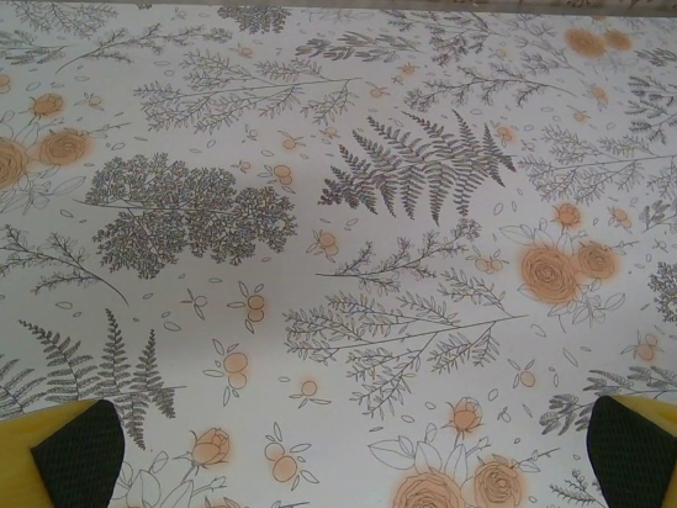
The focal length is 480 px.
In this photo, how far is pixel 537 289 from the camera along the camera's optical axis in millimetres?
320

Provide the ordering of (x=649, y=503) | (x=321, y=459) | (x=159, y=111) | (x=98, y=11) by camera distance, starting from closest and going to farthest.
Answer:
1. (x=649, y=503)
2. (x=321, y=459)
3. (x=159, y=111)
4. (x=98, y=11)

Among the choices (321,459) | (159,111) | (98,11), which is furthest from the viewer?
(98,11)

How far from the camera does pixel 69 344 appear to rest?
258 millimetres

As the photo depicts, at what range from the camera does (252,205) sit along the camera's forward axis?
0.31 meters

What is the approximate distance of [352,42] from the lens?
0.40 meters

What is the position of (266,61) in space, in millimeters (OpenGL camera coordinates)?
(-56, 152, -375)

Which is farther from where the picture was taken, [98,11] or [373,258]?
[98,11]

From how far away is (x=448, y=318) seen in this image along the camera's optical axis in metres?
0.30

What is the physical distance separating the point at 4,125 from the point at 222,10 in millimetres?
188

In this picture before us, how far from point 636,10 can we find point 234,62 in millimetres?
466

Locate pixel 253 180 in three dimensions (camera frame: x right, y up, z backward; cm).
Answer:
(-5.7, 4.9, -32.3)

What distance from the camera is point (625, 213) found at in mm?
362

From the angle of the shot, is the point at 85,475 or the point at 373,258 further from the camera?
the point at 373,258

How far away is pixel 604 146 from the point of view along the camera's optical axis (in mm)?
392

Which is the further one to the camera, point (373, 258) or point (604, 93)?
point (604, 93)

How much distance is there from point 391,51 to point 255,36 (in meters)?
0.11

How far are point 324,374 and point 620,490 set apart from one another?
0.20m

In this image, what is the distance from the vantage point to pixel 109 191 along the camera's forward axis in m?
0.30

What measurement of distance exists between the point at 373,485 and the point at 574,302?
0.586 feet

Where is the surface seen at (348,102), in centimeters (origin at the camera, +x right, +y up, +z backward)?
(0.8, 11.7, -36.8)

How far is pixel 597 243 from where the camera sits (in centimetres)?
34.4

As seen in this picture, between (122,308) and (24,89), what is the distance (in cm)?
18.2
